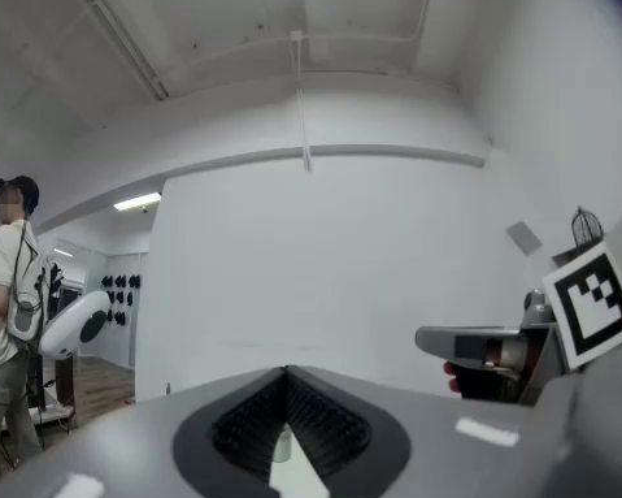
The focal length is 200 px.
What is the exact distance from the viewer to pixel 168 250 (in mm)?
989

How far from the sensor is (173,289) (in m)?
0.901

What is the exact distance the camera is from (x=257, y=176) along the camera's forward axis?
1147 mm

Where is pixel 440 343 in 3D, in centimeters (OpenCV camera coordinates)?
(11.1, 7.5, 14.2)

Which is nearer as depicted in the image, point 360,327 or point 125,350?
point 360,327

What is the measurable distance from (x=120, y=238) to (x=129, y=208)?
827 millimetres

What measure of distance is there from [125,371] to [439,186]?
4.893 metres

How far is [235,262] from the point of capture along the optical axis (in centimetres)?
94.8

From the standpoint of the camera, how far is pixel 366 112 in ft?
4.292

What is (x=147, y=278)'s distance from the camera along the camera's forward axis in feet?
3.041

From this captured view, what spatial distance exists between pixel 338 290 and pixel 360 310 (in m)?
0.132

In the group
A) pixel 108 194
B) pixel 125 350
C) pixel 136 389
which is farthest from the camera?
pixel 125 350

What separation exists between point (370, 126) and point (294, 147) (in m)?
0.554

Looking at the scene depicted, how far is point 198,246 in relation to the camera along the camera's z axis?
990 mm

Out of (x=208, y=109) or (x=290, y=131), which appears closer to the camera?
(x=290, y=131)

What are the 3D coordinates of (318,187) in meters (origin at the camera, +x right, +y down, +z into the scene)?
(0.048, -0.342, 1.097)

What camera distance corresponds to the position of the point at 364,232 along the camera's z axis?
3.249 ft

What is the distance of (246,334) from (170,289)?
20.64 inches

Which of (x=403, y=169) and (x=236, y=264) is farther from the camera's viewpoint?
(x=403, y=169)

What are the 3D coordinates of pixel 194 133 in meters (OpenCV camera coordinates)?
(-0.909, -0.986, 1.333)

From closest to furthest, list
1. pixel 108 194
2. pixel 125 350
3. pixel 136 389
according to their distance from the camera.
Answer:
1. pixel 136 389
2. pixel 108 194
3. pixel 125 350

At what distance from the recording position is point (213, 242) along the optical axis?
994 millimetres

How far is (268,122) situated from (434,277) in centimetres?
143.2
